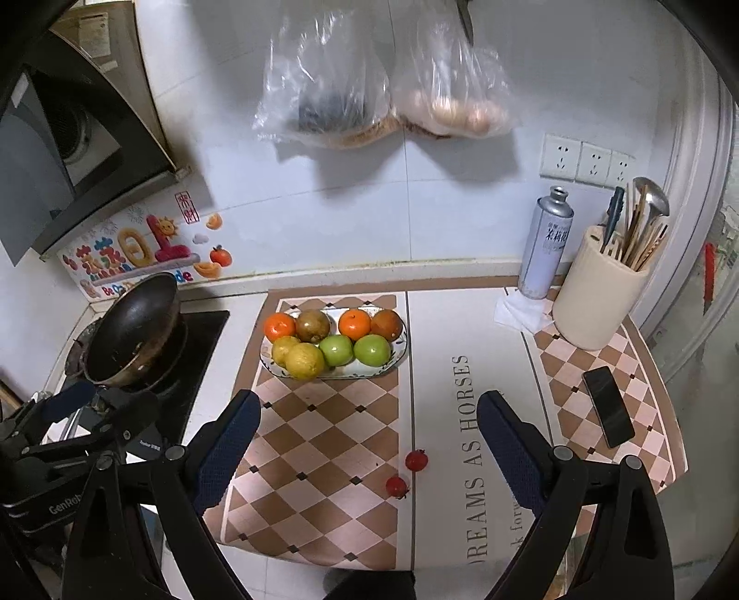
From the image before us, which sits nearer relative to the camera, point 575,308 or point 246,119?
point 246,119

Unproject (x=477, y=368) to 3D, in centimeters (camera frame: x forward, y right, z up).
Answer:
(46.9, 19.3, -9.5)

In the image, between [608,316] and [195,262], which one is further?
[195,262]

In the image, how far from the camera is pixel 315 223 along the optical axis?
553 millimetres

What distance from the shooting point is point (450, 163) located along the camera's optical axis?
0.45m

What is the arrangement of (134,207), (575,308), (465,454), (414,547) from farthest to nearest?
(134,207), (575,308), (465,454), (414,547)

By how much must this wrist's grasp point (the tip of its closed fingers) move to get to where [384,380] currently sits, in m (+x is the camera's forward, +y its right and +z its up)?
(0.349, 0.027, -0.076)

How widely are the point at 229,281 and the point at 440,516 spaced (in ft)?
2.22

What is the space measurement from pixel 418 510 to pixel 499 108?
22.35 inches

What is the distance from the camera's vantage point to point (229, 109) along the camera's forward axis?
1.193 feet

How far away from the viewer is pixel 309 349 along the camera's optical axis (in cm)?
44.0

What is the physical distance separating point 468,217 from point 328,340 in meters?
0.36

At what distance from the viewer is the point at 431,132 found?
37.6cm

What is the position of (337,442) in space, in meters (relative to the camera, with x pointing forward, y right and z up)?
(0.411, -0.046, -0.200)

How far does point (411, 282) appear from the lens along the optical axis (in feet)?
2.09

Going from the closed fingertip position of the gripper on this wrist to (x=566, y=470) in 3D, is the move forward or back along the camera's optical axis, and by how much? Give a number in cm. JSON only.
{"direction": "back", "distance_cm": 7.1}

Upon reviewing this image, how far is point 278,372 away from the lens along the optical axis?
1.597 ft

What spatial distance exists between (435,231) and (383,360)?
0.941 ft

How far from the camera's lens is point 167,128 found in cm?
36.5

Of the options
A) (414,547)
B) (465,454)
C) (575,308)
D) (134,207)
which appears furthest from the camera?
(134,207)

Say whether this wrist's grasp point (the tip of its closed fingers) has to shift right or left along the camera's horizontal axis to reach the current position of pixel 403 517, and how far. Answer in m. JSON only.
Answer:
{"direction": "right", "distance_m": 0.048}

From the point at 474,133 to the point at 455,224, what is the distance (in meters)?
0.24

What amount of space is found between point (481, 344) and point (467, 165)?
33.2cm

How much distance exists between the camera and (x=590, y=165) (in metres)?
0.39

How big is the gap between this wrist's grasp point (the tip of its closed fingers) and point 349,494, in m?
0.32

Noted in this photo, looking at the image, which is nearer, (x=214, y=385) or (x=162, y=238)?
(x=214, y=385)

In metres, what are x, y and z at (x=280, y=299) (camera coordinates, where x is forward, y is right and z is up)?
(0.655, -0.207, 0.035)
